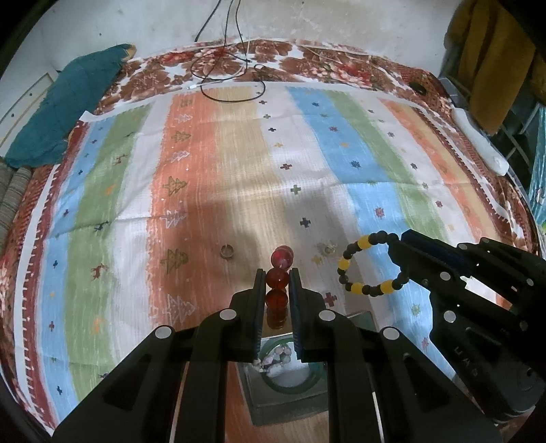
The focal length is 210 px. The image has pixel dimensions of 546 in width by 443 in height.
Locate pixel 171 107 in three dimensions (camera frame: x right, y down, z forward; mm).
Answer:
(-263, -294, 416)

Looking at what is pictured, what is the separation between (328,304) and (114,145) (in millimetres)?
526

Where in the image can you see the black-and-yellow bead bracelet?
(370, 269)

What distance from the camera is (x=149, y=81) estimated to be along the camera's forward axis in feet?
1.577

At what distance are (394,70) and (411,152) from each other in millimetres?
632

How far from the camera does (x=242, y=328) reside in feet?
0.237

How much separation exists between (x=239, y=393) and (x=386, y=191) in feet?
1.264

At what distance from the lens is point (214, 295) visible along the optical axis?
234 mm

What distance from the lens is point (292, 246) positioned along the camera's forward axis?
281 millimetres

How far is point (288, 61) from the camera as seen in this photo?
586 millimetres

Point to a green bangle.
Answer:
(293,383)

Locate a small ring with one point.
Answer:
[227,251]

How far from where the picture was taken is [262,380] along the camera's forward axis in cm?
18.7

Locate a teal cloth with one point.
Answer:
(68, 109)

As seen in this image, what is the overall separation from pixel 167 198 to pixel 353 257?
28.9cm

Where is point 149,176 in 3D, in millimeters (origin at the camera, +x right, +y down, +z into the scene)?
(-221, -85, 310)

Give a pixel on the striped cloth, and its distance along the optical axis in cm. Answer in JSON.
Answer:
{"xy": [358, 153], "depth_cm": 39.1}

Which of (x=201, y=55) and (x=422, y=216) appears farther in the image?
(x=201, y=55)

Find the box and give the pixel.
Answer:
[283,406]

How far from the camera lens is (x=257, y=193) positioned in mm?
313

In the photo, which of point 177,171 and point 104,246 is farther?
point 177,171

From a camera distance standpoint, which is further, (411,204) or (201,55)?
(201,55)

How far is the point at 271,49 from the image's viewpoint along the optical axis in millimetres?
592
